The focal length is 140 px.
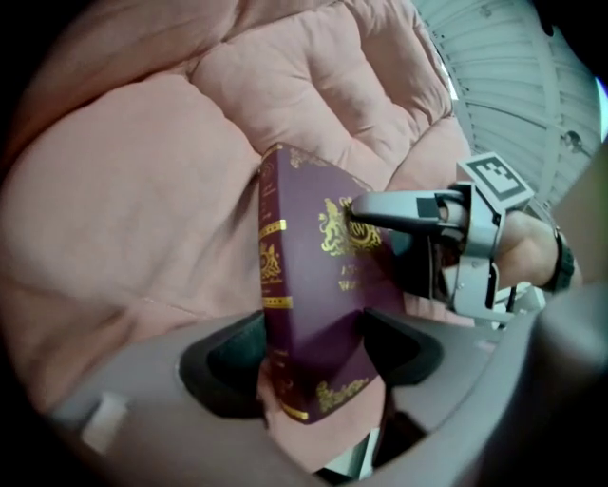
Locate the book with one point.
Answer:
(313, 305)

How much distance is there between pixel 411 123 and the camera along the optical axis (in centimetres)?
21.4
